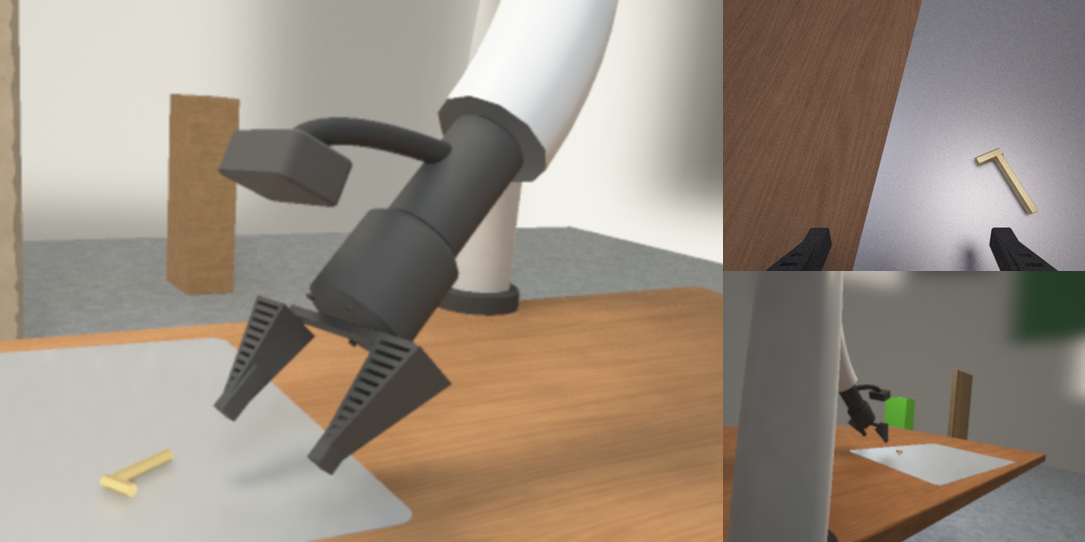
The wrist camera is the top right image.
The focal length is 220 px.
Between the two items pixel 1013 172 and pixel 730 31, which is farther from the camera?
pixel 730 31

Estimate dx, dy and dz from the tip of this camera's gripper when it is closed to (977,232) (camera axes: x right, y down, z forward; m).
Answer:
(0.044, 0.013, 0.033)

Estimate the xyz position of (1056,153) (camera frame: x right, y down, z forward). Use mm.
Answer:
(110, 13, 157)

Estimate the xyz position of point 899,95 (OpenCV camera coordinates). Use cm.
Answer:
(-0.3, -3.5, 19.1)

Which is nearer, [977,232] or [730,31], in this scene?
[977,232]

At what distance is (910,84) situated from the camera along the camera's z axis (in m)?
0.195

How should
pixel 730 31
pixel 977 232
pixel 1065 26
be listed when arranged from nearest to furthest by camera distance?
pixel 977 232, pixel 1065 26, pixel 730 31

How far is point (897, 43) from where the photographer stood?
8.61 inches

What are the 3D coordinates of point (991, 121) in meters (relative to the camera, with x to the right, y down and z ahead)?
(0.069, -0.011, 0.172)

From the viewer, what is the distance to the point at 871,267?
136mm

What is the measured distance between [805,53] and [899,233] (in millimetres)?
196

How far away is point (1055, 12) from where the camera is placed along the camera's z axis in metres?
0.218

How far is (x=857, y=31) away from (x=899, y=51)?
5.6 cm

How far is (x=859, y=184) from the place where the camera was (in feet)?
0.526

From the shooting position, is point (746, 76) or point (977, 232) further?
point (746, 76)

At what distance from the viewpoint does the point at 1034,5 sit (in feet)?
0.737

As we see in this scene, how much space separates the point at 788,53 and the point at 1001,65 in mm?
210

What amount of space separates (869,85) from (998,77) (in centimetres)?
11.3

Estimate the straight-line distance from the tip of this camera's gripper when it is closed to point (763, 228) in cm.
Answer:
11.2

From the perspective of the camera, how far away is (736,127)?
192 millimetres

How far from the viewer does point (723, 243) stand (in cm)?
15.1

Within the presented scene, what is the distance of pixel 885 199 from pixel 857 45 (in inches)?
6.23

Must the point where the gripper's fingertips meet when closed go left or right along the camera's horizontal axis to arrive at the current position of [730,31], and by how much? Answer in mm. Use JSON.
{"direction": "left", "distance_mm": 203}

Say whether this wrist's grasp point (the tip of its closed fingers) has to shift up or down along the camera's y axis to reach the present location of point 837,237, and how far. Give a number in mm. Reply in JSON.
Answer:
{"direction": "down", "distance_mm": 19}

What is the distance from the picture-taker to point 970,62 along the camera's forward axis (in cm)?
20.0

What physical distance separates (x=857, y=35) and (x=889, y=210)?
0.180 meters

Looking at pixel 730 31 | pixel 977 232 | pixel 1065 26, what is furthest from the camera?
pixel 730 31
